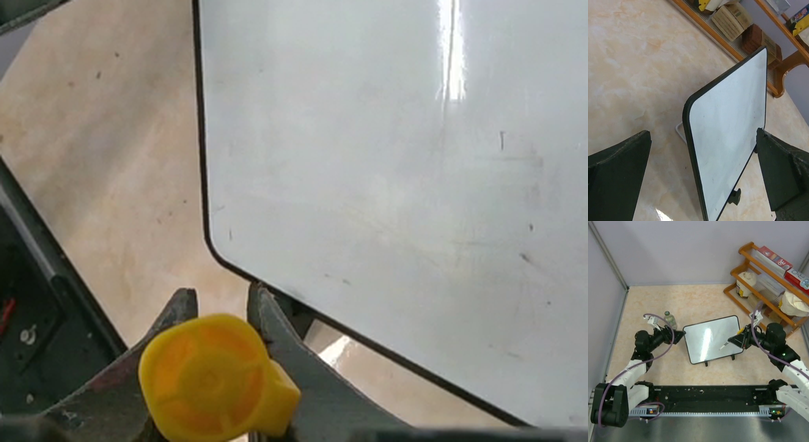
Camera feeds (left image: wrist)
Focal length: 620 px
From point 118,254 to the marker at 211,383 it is 44.0 cm.
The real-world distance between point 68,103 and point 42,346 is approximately 25.2 cm.
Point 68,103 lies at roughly 61.1 cm from the camera.
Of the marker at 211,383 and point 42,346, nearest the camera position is the marker at 211,383.
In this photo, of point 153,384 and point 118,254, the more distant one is point 118,254.
